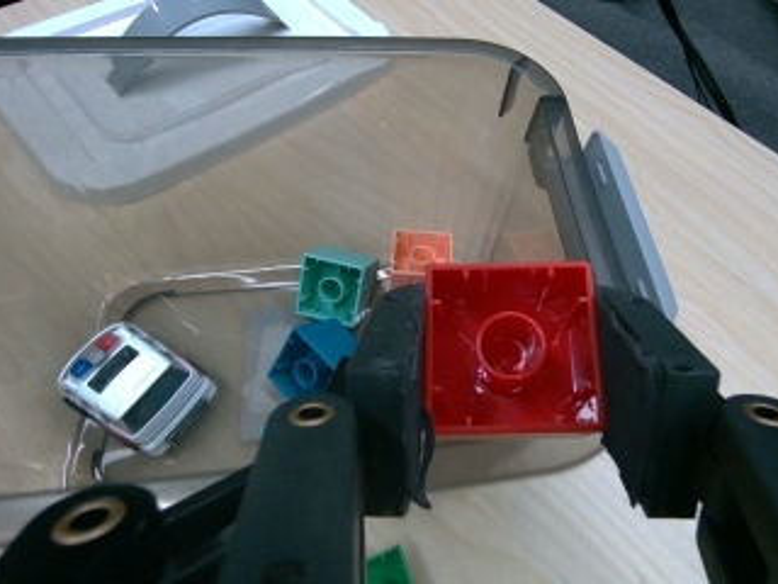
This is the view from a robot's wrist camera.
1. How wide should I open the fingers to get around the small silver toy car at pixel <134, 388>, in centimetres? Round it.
5 centimetres, roughly.
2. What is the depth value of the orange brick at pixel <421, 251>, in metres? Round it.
I'd estimate 0.28 metres.
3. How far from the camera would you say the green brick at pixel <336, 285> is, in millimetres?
About 269 millimetres.
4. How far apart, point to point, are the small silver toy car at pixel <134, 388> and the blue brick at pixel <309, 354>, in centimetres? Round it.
Around 7 centimetres, point to point.
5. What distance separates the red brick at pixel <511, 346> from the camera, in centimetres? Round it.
10 centimetres or so.
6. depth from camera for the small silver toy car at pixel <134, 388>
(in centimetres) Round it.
The camera is 21 centimetres from the small silver toy car at pixel <134, 388>.
